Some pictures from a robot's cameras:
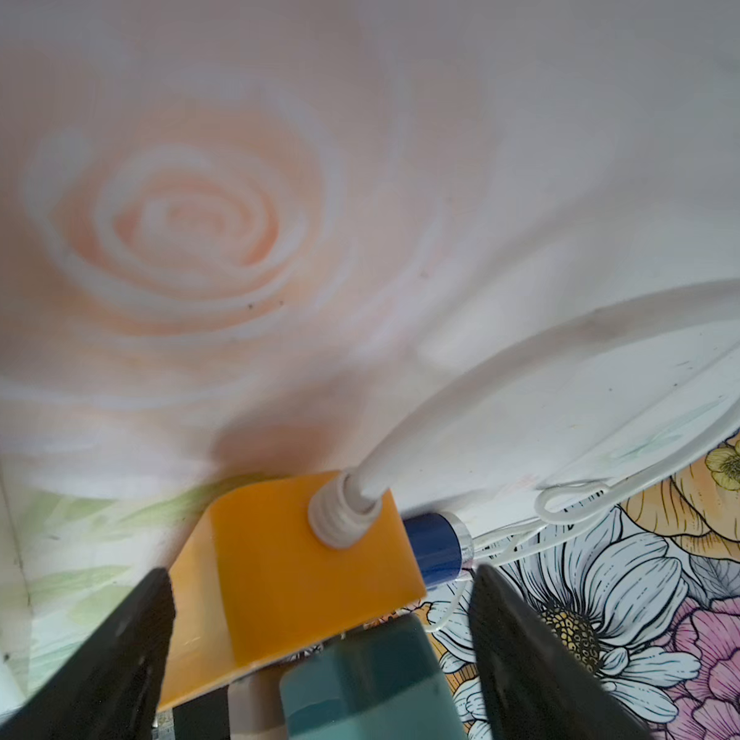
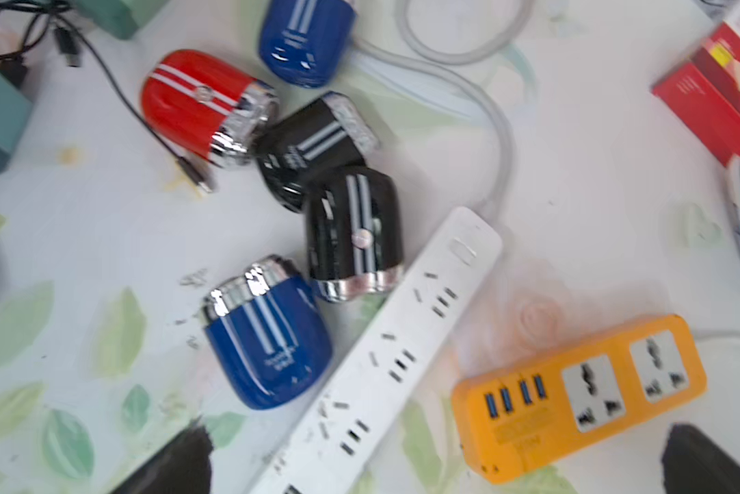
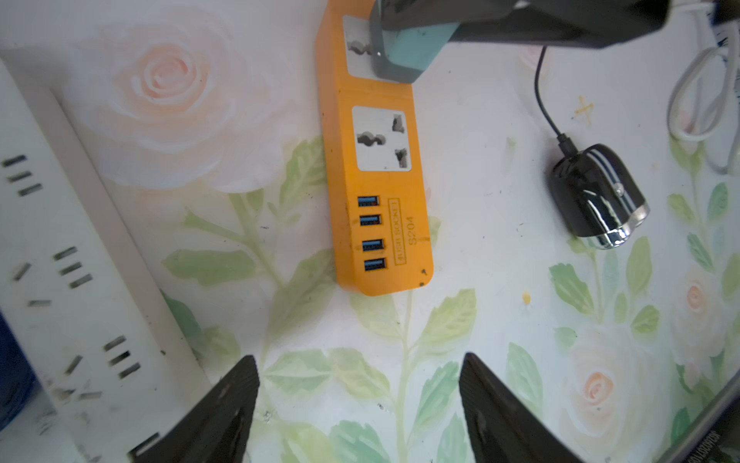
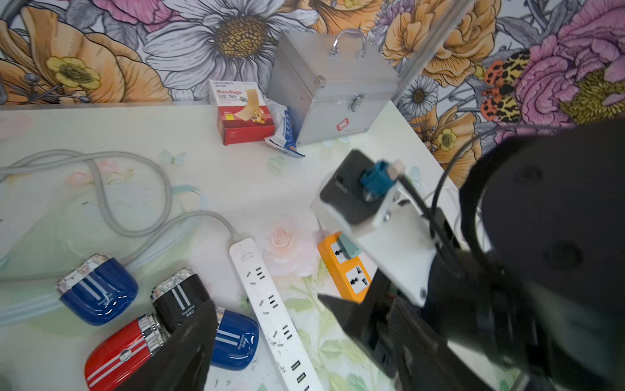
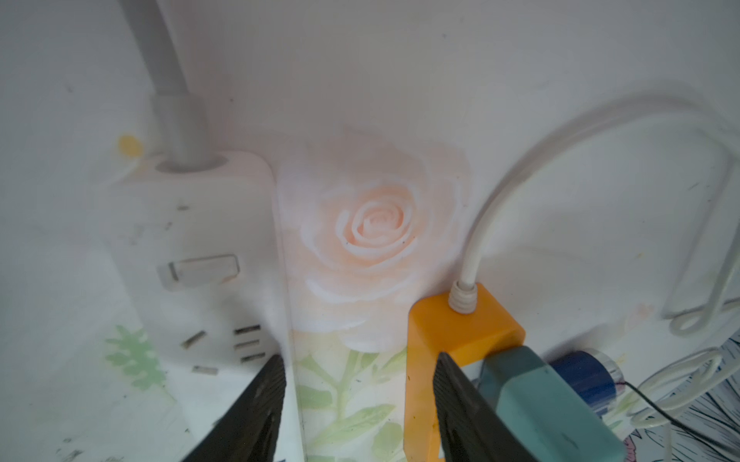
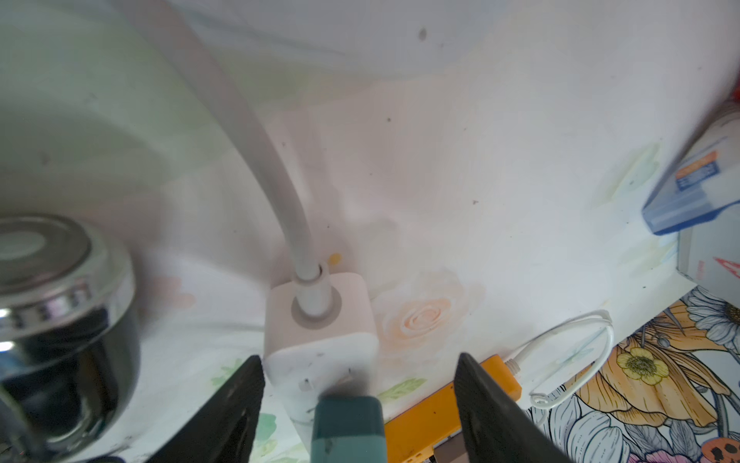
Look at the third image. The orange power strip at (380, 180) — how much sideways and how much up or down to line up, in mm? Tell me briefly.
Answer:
Roughly 10 mm right and 45 mm up.
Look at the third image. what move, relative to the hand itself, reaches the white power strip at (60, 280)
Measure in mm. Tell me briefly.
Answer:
124 mm left, 20 mm up and 23 mm forward in the gripper frame.
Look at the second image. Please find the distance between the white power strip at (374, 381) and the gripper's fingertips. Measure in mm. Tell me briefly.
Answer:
169 mm away.
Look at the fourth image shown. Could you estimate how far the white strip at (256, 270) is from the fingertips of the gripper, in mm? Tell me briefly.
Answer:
My estimate: 250 mm.
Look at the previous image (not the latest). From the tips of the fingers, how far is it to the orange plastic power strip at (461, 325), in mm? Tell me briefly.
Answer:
62 mm from the fingertips.
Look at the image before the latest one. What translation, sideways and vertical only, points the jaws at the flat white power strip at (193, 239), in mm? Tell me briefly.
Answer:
47 mm left and 52 mm up.
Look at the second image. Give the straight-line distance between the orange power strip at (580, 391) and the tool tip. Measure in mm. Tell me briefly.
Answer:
About 207 mm.
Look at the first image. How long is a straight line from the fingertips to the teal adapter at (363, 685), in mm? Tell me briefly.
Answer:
Approximately 25 mm.
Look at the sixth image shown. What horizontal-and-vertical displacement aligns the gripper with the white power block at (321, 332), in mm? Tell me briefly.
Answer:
Roughly 13 mm left and 21 mm up.
